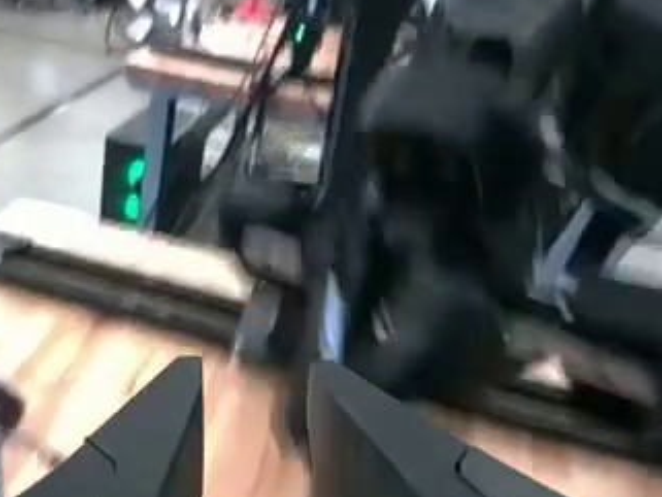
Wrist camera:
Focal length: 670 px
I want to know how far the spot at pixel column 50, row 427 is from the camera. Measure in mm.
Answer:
It's about 514 mm away.
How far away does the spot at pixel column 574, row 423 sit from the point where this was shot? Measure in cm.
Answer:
Close to 67.5 cm.
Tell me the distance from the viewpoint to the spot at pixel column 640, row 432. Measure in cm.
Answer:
68.4 cm from the camera.
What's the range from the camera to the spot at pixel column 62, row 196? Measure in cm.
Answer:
260.5 cm.
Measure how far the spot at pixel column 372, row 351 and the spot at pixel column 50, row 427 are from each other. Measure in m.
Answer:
That's roughly 0.375 m.
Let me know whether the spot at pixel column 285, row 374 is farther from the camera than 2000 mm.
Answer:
nope
